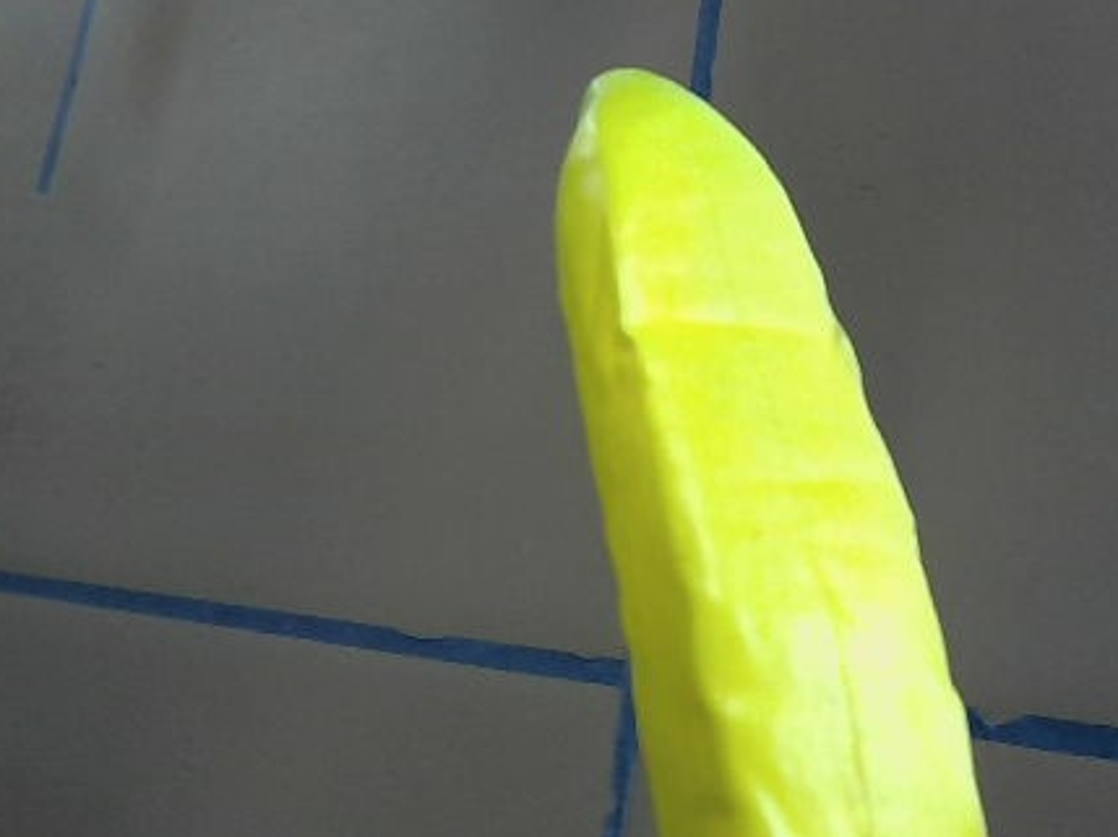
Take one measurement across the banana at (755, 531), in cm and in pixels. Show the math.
True size ≈ 3.6 cm
Opposite edges: (613, 557), (905, 504)
Size in the image = sqrt((905 - 613)^2 + (557 - 504)^2) = 297 px
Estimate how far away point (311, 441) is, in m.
0.530
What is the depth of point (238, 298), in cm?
57.2
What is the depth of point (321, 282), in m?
0.552
